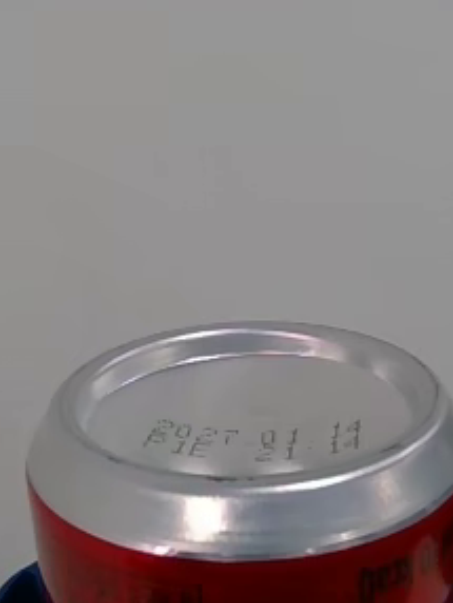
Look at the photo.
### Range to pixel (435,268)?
0.338m

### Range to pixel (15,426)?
0.229m

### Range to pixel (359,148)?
0.293m

